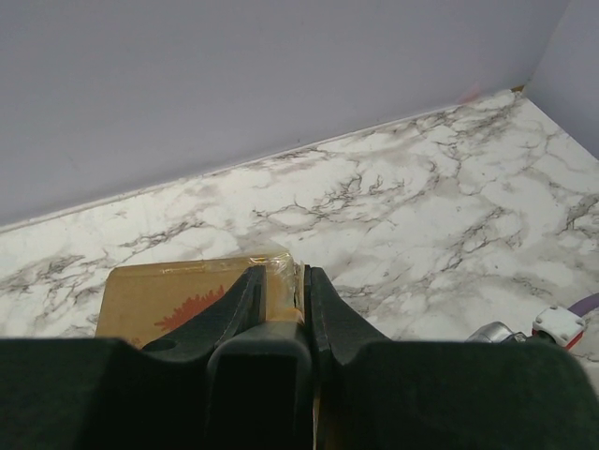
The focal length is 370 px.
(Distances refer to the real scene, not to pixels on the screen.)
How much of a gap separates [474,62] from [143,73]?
44.2cm

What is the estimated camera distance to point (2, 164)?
0.398 metres

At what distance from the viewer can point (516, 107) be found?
556 mm

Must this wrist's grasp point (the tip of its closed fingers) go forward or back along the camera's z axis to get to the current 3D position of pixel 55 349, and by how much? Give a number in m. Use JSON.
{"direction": "back", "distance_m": 0.116}

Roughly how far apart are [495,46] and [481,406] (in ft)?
1.992

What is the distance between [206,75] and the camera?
400 millimetres

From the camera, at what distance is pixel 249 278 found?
4.82 inches

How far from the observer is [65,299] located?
0.397 metres

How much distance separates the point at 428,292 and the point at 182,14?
0.370m

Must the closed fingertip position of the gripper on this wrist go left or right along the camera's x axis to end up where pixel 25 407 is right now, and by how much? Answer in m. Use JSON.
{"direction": "left", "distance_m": 0.016}

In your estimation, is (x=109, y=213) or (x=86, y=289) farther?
(x=109, y=213)

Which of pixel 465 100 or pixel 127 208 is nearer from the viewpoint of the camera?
pixel 127 208

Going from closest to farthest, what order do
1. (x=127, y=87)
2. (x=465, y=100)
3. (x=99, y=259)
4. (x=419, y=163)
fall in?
(x=127, y=87) < (x=99, y=259) < (x=419, y=163) < (x=465, y=100)

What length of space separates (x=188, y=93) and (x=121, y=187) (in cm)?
16.2

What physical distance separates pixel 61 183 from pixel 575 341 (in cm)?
58.8

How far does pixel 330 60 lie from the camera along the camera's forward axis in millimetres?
438

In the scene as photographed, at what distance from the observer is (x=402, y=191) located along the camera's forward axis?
46.9 cm

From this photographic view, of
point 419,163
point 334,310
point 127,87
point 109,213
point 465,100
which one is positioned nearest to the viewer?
point 334,310

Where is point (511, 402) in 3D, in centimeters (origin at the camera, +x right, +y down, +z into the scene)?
(1.8, 1.5, 3.0)

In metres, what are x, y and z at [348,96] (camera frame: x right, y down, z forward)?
(0.061, -0.178, 0.489)

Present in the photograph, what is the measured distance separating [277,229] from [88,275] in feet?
0.727

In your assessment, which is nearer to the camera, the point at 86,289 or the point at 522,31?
the point at 86,289

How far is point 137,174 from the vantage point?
1.548 ft

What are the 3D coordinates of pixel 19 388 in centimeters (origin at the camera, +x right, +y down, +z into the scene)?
(-2.4, 1.4, 3.1)

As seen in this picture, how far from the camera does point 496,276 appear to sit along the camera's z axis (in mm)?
400

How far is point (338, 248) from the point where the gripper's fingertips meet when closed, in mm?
280

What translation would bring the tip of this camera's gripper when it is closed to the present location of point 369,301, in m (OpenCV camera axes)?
(0.077, 0.057, 0.239)
